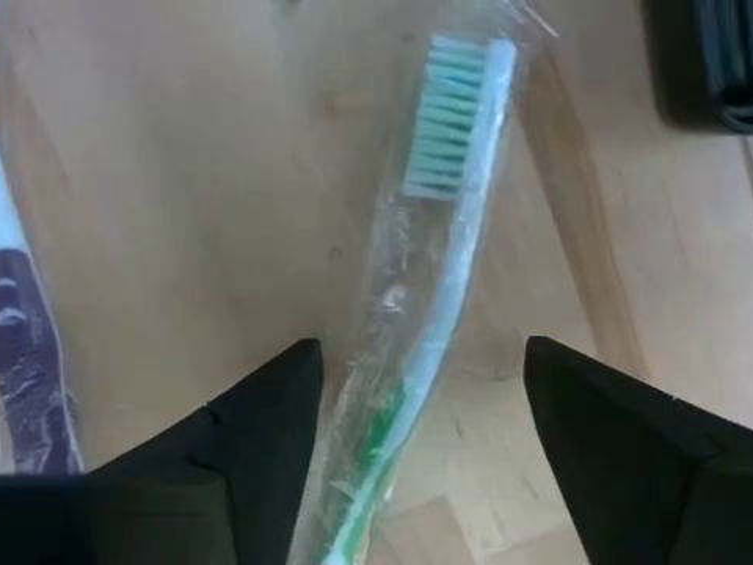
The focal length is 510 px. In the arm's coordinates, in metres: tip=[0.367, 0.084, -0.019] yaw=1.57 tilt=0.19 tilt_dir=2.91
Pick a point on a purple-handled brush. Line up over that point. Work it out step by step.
Purple-handled brush: pixel (11, 314)
Going straight down, the gripper lands at: (432, 364)
Offset right in the image ≈ -0.085 m
Offset up in the image ≈ 0.012 m
Image right, in the arm's axes = (cos(yaw), sin(yaw)) = (cos(1.57), sin(1.57)) = (0.001, 1.000)
Image up, in the arm's axes = (-sin(yaw), cos(yaw)) = (-1.000, 0.001)
Move = offset right * image right + offset up * image up = -0.085 * (0.001, 1.000) + 0.012 * (-1.000, 0.001) = (-0.012, -0.085) m
Goal = tip + move = (0.367, 0.084) + (-0.012, -0.085) = (0.355, -0.001) m
Distance to move = sqrt((-0.012)^2 + (-0.085)^2) = 0.086 m
Lined up to begin with (within 0.02 m)? 0.086 >= 0.02, so no
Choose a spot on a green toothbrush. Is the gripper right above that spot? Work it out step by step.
Green toothbrush: pixel (449, 289)
Going straight down, the gripper lands at: (432, 364)
Offset right in the image ≈ 0.002 m
Offset up in the image ≈ 0.018 m
Image right, in the arm's axes = (cos(yaw), sin(yaw)) = (cos(1.57), sin(1.57)) = (0.001, 1.000)
Image up, in the arm's axes = (-sin(yaw), cos(yaw)) = (-1.000, 0.001)
Move = offset right * image right + offset up * image up = 0.002 * (0.001, 1.000) + 0.018 * (-1.000, 0.001) = (-0.018, 0.002) m
Goal = tip + move = (0.367, 0.084) + (-0.018, 0.002) = (0.349, 0.086) m
Distance to move = sqrt((-0.018)^2 + 0.002^2) = 0.018 m
Lined up (within 0.02 m)? 0.018 < 0.02, so yes
